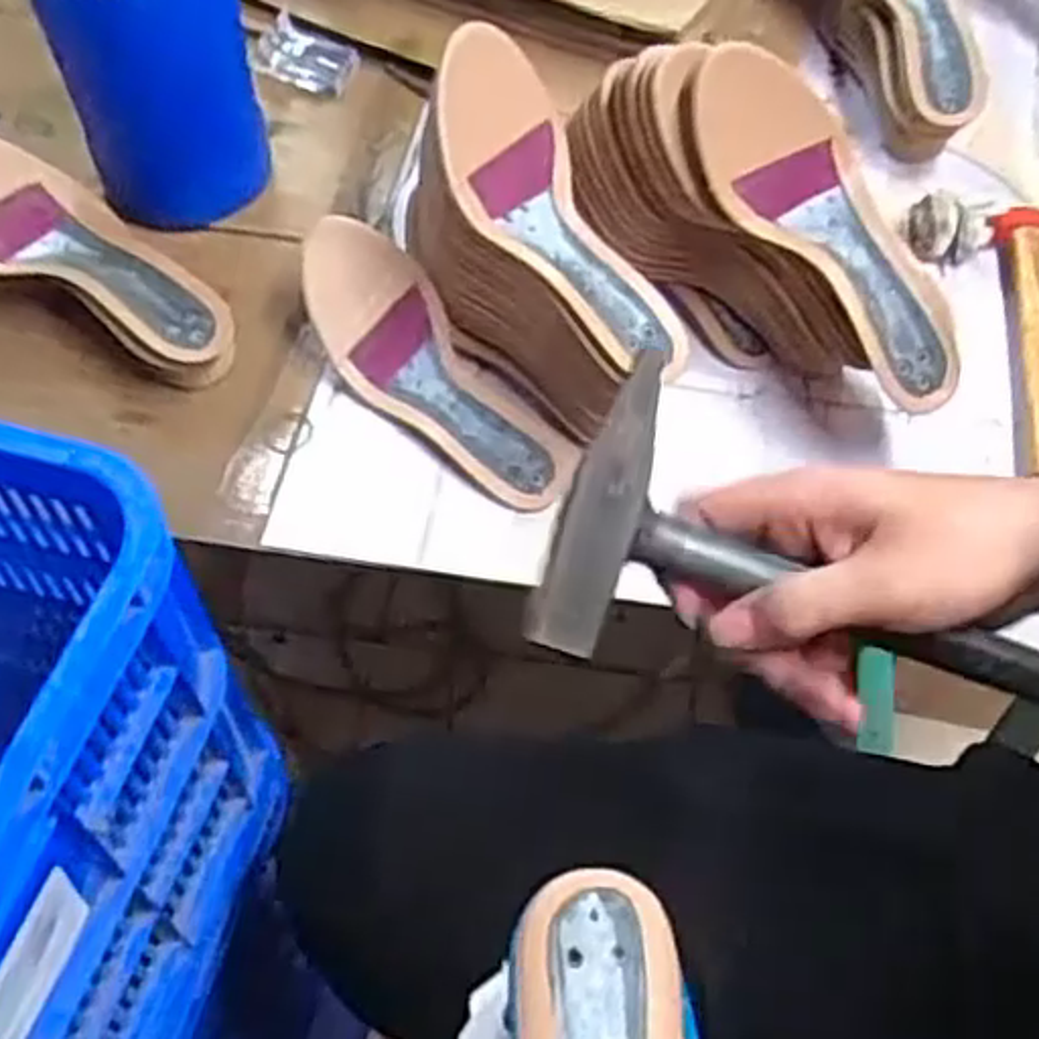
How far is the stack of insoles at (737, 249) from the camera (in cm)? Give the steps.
Endpoints: (613, 64), (947, 400)
Actual span ≈ 28.2 cm
Span in the image = sqrt((947 - 613)^2 + (400 - 64)^2) = 474 px
Focal length ≈ 1220 px
Depth = focal length * actual span / span in the image = 1220 * 28.2 / 474 = 72.6 cm
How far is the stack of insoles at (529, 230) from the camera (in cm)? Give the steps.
Endpoints: (474, 22), (677, 371)
Actual span ≈ 23.8 cm
Span in the image = sqrt((677 - 474)^2 + (371 - 22)^2) = 404 px
Depth = focal length * actual span / span in the image = 1220 * 23.8 / 404 = 71.9 cm
